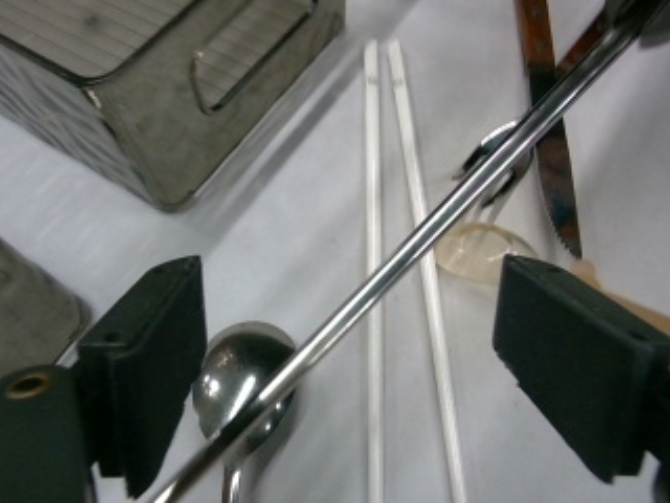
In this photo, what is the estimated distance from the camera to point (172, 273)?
87 millimetres

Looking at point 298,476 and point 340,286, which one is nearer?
point 298,476

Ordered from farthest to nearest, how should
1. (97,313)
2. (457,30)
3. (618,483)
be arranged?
1. (457,30)
2. (97,313)
3. (618,483)

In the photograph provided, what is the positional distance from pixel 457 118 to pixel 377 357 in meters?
0.125

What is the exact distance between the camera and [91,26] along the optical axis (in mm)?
253

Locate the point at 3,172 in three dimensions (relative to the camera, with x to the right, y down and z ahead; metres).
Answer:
(-0.160, -0.038, 0.210)

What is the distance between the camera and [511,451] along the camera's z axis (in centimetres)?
15.7

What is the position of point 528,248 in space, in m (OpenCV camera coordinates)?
(0.079, -0.001, 0.189)

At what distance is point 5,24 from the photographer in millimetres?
254

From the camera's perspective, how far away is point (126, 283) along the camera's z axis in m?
0.184

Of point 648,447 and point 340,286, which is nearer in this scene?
point 648,447

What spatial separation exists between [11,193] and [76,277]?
2.37 inches

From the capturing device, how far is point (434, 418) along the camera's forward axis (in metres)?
0.162

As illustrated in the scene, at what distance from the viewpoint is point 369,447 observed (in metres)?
0.157

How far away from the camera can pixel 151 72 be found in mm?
143

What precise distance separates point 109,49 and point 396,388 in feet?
0.760

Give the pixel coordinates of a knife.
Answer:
(549,137)
